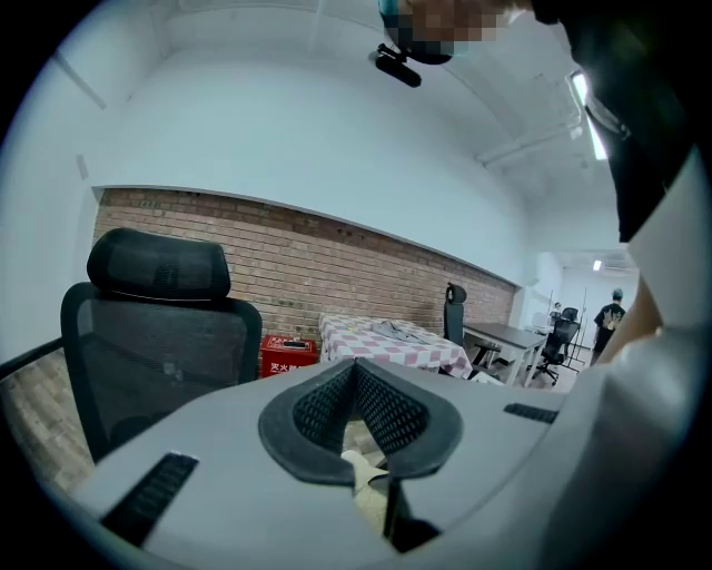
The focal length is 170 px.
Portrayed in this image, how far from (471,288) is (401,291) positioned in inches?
41.24

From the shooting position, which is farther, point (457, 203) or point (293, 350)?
point (457, 203)

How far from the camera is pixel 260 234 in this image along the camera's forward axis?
1.005m

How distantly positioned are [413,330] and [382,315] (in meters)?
0.288

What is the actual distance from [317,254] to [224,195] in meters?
0.721

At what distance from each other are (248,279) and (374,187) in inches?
41.99

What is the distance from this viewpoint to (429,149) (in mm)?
1245

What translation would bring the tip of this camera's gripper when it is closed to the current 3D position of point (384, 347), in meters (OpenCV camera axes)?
(0.142, 0.273, 0.639)

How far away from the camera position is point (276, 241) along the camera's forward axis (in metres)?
1.042

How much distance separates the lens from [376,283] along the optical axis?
1.307 metres

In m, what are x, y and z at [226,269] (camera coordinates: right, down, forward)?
(-0.293, -0.020, 0.337)

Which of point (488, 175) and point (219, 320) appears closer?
point (219, 320)

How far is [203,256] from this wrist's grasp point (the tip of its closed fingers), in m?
0.422

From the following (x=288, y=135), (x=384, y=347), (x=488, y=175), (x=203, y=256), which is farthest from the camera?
(x=488, y=175)

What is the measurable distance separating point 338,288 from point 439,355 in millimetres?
783

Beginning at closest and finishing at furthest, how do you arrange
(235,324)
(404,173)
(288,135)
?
1. (235,324)
2. (288,135)
3. (404,173)

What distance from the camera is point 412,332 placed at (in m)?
1.096

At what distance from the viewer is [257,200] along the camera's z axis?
89.2cm

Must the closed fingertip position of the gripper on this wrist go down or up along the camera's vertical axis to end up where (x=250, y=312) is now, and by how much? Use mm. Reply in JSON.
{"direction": "down", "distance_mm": 34}

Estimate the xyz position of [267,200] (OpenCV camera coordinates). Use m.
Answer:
(-0.513, -0.470, 0.899)

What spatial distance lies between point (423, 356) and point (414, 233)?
0.898 metres

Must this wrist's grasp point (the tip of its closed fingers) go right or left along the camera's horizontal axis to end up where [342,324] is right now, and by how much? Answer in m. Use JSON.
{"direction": "left", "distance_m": 0.072}

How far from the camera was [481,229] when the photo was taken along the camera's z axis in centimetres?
155.7

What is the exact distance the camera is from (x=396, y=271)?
1.360 m

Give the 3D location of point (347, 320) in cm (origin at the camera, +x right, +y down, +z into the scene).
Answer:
(-3.3, 28.1, 111.5)

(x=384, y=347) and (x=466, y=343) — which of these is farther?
(x=466, y=343)

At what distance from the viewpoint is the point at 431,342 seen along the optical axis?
2.959ft
